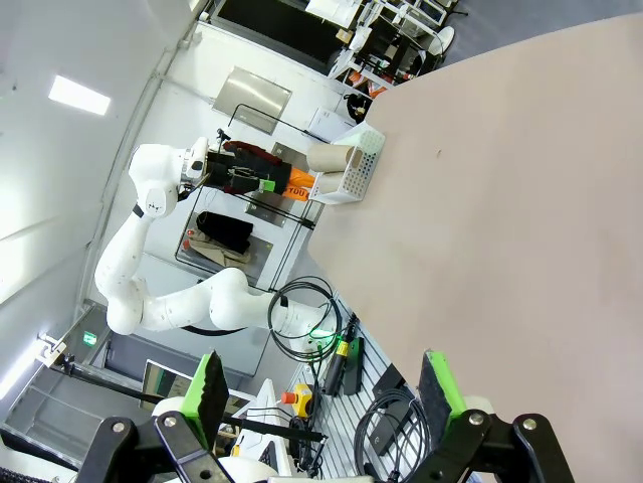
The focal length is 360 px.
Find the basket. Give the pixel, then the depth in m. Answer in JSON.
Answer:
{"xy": [357, 176], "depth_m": 0.922}

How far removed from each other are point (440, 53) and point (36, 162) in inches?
129.77

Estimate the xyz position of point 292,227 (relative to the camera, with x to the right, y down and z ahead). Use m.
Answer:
(-0.356, -0.318, 4.443)

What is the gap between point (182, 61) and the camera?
3648mm

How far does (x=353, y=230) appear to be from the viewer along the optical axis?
907mm

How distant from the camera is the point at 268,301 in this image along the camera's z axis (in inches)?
42.07

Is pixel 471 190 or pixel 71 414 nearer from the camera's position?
pixel 471 190

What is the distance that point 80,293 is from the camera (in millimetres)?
3843

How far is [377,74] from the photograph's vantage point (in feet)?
9.528

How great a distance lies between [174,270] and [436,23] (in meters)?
3.907

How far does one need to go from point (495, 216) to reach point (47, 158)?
9.290 feet

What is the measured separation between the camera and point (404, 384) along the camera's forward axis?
0.718 meters

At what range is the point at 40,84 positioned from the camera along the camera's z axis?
1576 millimetres

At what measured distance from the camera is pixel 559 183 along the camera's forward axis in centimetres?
36.1

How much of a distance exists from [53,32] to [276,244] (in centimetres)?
340.3

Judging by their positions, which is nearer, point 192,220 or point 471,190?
point 471,190

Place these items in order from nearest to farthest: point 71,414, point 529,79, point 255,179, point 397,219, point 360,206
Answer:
point 529,79 → point 397,219 → point 255,179 → point 360,206 → point 71,414

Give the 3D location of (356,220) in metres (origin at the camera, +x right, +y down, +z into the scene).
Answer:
(0.086, -0.083, 0.914)
